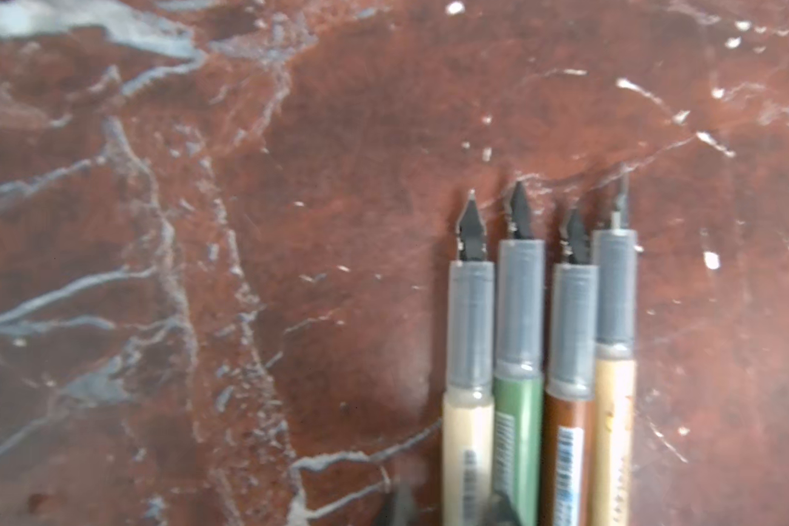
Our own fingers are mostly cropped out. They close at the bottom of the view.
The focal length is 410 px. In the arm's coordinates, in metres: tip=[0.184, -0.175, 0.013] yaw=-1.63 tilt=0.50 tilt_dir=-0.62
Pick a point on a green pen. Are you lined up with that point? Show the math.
Green pen: pixel (518, 424)
Where the gripper would land: (439, 511)
Error right in the image: about 0.019 m
Error up in the image: about 0.018 m
Image right, in the arm's axes = (cos(yaw), sin(yaw)) = (cos(-1.63), sin(-1.63)) = (-0.059, -0.998)
Image up, in the arm's axes = (-sin(yaw), cos(yaw)) = (0.998, -0.059)
Move = error right * image right + error up * image up = 0.019 * (-0.059, -0.998) + 0.018 * (0.998, -0.059) = (0.017, -0.020) m
Goal = tip + move = (0.184, -0.175) + (0.017, -0.020) = (0.201, -0.195) m
Distance to move = sqrt(0.017^2 + (-0.020)^2) = 0.026 m
Lined up (within 0.02 m)? 0.026 >= 0.02, so no
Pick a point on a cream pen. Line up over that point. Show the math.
Cream pen: pixel (468, 424)
Where the gripper would land: (439, 511)
Error right in the image: about 0.006 m
Error up in the image: about 0.020 m
Image right, in the arm's axes = (cos(yaw), sin(yaw)) = (cos(-1.63), sin(-1.63)) = (-0.059, -0.998)
Image up, in the arm's axes = (-sin(yaw), cos(yaw)) = (0.998, -0.059)
Move = error right * image right + error up * image up = 0.006 * (-0.059, -0.998) + 0.020 * (0.998, -0.059) = (0.020, -0.007) m
Goal = tip + move = (0.184, -0.175) + (0.020, -0.007) = (0.204, -0.182) m
Distance to move = sqrt(0.020^2 + (-0.007)^2) = 0.021 m
Lined up already (within 0.02 m)? 0.021 >= 0.02, so no
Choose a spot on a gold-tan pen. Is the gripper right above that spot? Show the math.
Gold-tan pen: pixel (612, 456)
Where the gripper would land: (439, 511)
Error right in the image: about 0.045 m
Error up in the image: about 0.008 m
Image right, in the arm's axes = (cos(yaw), sin(yaw)) = (cos(-1.63), sin(-1.63)) = (-0.059, -0.998)
Image up, in the arm's axes = (-sin(yaw), cos(yaw)) = (0.998, -0.059)
Move = error right * image right + error up * image up = 0.045 * (-0.059, -0.998) + 0.008 * (0.998, -0.059) = (0.005, -0.045) m
Goal = tip + move = (0.184, -0.175) + (0.005, -0.045) = (0.189, -0.220) m
Distance to move = sqrt(0.005^2 + (-0.045)^2) = 0.045 m
Lined up (within 0.02 m)? 0.045 >= 0.02, so no
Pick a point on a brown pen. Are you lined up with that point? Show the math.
Brown pen: pixel (568, 456)
Where the gripper would land: (439, 511)
Error right in the image: about 0.032 m
Error up in the image: about 0.010 m
Image right, in the arm's axes = (cos(yaw), sin(yaw)) = (cos(-1.63), sin(-1.63)) = (-0.059, -0.998)
Image up, in the arm's axes = (-sin(yaw), cos(yaw)) = (0.998, -0.059)
Move = error right * image right + error up * image up = 0.032 * (-0.059, -0.998) + 0.010 * (0.998, -0.059) = (0.008, -0.033) m
Goal = tip + move = (0.184, -0.175) + (0.008, -0.033) = (0.192, -0.208) m
Distance to move = sqrt(0.008^2 + (-0.033)^2) = 0.034 m
Lined up (within 0.02 m)? 0.034 >= 0.02, so no
